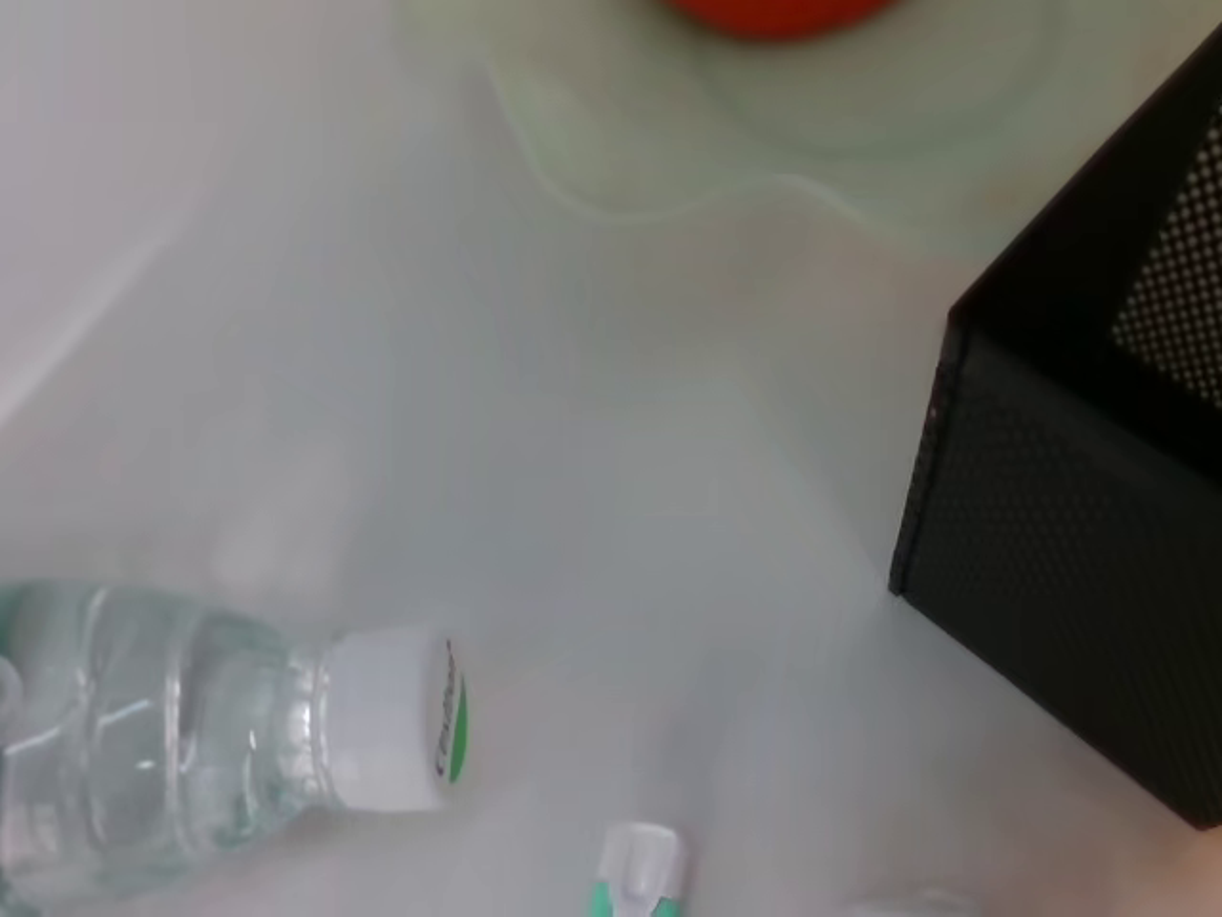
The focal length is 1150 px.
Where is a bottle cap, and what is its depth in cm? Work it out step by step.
Position in the image: (396, 663)
Edge pixels: (394, 629), (394, 810)
Size in pixels = 810 - 629 = 181 px
Physical size ≈ 3.6 cm
Depth = focal length * physical size / size in pixels = 1150 * 3.6 / 181 = 22.9 cm
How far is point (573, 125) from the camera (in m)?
0.290
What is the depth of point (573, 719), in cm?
23.0
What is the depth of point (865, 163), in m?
0.274
